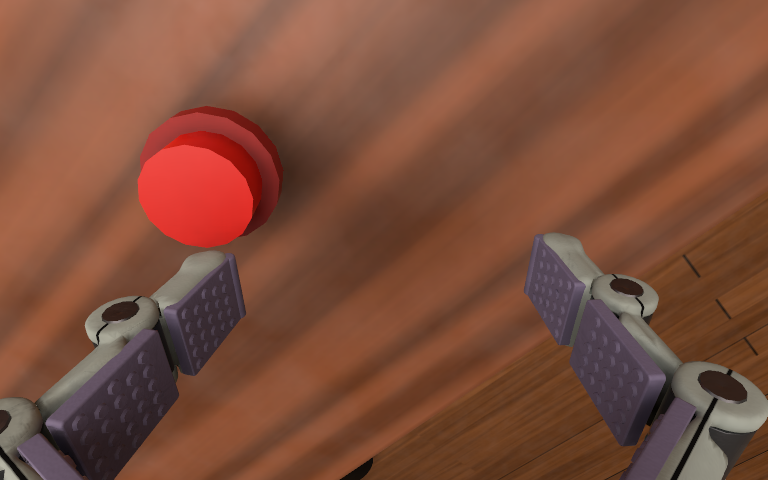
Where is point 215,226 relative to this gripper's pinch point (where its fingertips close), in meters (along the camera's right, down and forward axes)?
(-0.052, -0.013, 0.004)

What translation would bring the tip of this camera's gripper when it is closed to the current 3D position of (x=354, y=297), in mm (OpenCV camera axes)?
(-11, 21, 88)

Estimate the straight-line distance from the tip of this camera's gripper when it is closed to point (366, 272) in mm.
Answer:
81

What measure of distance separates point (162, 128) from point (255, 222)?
4.4 centimetres

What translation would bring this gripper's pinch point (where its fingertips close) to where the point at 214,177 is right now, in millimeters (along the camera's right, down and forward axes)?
(-49, -29, -4)

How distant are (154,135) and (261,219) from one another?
1.76 inches

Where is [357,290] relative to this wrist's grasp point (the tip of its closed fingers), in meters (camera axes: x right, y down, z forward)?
(-0.009, 0.017, 0.085)

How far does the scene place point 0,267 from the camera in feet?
0.68

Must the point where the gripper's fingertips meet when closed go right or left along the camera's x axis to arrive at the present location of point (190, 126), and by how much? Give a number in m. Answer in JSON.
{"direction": "left", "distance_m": 0.060}

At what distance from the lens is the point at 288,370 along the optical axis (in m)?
0.25

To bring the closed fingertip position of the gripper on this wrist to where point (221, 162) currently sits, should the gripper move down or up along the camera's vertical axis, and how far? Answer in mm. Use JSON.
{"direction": "up", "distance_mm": 33}

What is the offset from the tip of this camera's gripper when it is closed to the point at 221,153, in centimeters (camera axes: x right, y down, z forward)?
(-4.6, -3.6, -0.6)

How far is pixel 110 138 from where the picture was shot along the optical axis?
18.0 cm

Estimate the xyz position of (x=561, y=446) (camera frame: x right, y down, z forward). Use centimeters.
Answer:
(64.8, 75.4, 157.2)

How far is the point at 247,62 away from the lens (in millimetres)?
169

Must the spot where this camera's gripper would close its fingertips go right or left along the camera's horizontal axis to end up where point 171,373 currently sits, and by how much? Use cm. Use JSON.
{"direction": "left", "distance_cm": 4.6}

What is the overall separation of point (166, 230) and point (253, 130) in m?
0.04

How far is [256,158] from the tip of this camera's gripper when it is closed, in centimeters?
5.5

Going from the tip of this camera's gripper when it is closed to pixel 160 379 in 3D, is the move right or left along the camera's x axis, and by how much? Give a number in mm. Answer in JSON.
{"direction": "left", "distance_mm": 47}

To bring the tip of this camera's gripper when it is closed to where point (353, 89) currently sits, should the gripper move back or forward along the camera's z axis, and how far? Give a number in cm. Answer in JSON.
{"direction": "forward", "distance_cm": 3.6}
